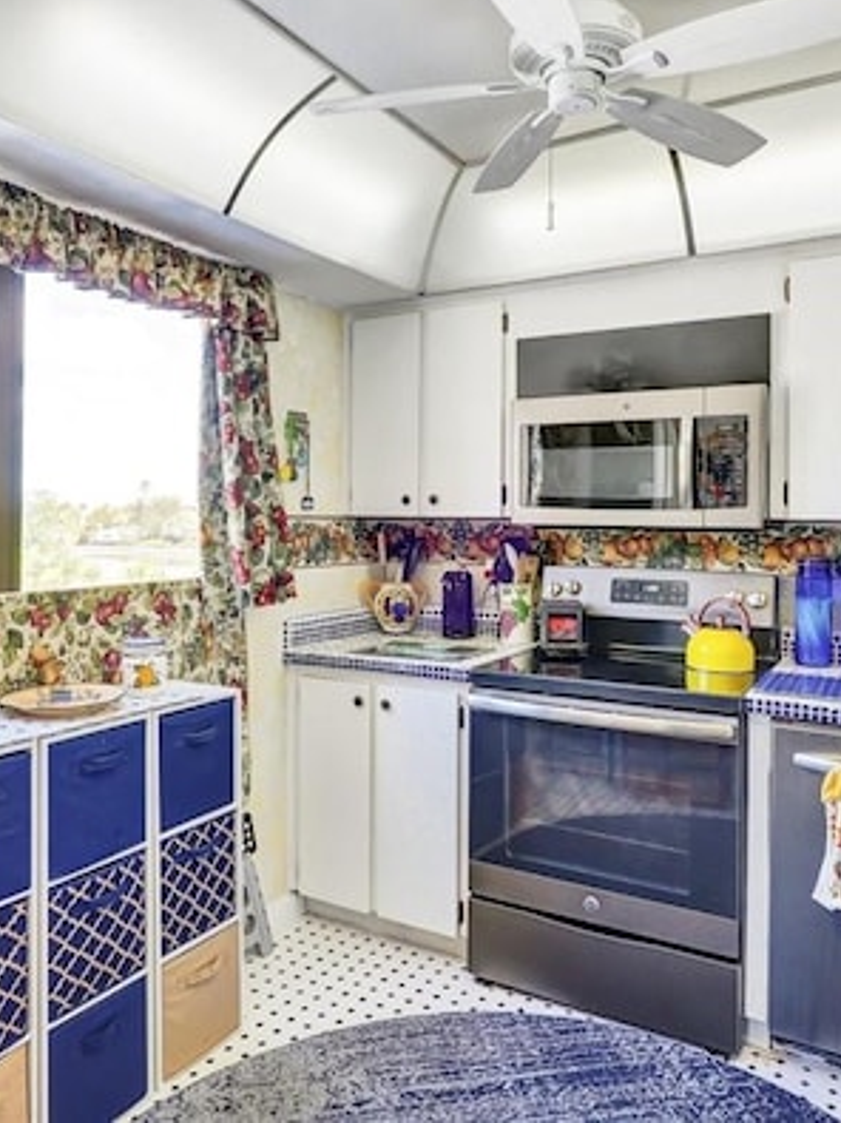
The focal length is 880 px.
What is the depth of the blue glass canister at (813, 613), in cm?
272.9
